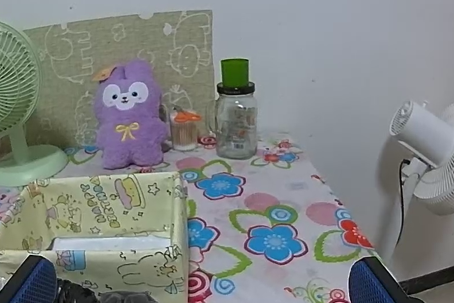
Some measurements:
- the yellow cartoon-print box @ <110, 232> depth estimate: 439 millimeters
- width across the purple plush toy: 122 millimeters
- the purple plush toy camera range: 649 millimeters
